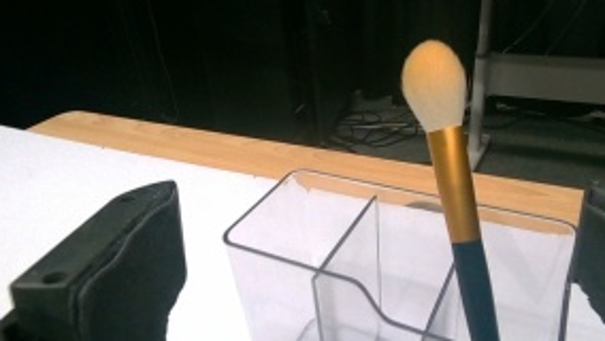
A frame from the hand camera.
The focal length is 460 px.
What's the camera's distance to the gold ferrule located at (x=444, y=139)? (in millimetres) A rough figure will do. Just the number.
183
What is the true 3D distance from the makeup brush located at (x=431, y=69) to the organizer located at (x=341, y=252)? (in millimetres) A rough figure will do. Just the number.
80
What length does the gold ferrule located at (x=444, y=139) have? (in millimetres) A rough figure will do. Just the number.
44
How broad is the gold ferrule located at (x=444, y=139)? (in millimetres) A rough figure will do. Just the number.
13
